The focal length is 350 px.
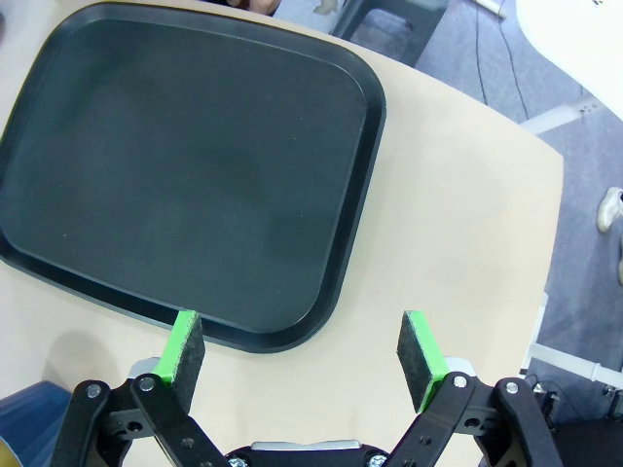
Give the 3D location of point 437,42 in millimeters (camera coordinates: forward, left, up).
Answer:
(1263, -531, 848)

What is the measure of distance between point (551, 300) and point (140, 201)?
1631mm

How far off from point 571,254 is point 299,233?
63.78 inches

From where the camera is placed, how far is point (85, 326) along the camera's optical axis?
0.255 meters

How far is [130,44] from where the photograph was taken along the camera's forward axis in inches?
10.21

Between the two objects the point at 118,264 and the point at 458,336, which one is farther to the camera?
the point at 458,336

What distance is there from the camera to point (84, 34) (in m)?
0.251

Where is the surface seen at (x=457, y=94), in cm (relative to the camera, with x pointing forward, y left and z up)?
(31.0, -14.4, 14.7)

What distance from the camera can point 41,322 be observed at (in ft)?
0.813

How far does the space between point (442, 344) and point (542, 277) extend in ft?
0.469

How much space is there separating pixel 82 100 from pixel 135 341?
0.726 ft

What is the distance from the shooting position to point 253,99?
0.907 ft

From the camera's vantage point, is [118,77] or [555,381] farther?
[555,381]

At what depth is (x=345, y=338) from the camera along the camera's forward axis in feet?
0.950

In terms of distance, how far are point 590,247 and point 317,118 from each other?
1749mm

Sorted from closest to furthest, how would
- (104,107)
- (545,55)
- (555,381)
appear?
(104,107), (545,55), (555,381)

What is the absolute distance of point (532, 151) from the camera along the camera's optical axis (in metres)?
0.324

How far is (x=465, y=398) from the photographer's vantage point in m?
0.090

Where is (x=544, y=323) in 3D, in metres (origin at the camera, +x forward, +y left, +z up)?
(1.306, -1.038, -0.365)

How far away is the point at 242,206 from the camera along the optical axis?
0.900ft

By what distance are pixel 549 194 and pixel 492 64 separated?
1347 millimetres

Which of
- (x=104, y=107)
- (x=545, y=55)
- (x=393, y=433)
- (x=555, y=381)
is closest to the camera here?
(x=104, y=107)
